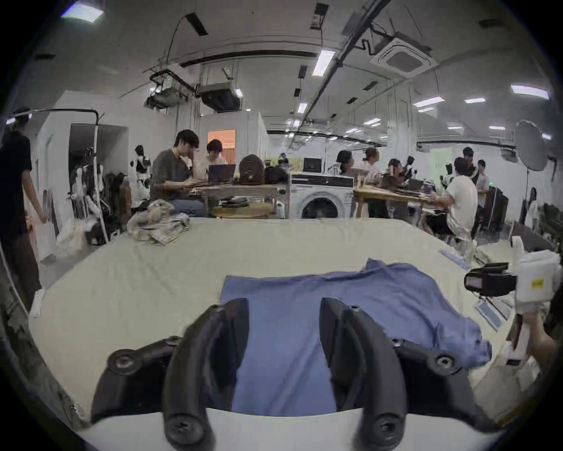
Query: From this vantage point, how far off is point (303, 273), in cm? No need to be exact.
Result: 51
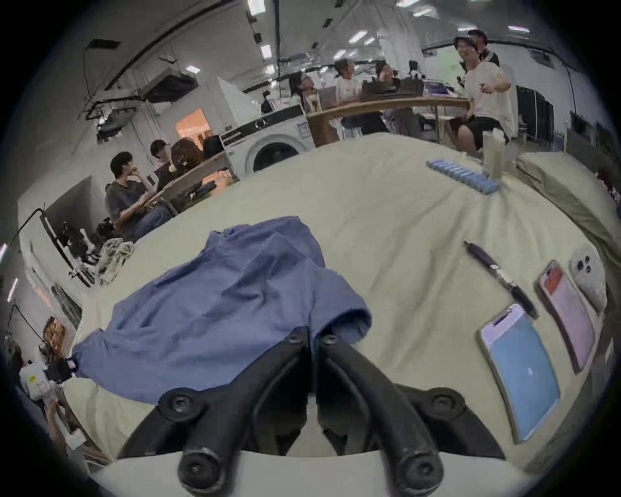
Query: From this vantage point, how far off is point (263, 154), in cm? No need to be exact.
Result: 113
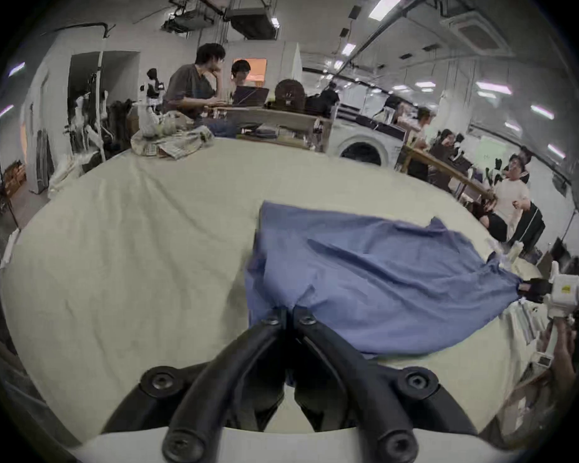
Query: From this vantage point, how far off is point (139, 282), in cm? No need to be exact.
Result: 17
